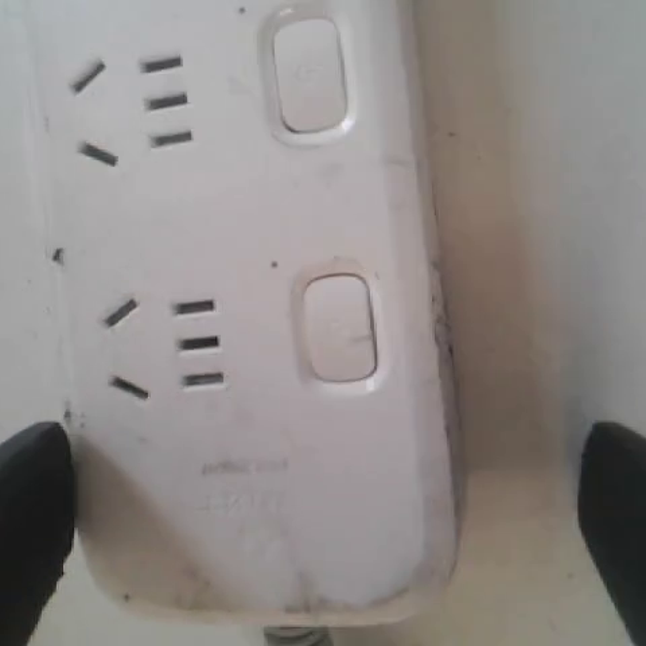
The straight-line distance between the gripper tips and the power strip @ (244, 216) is 4.8 centimetres.
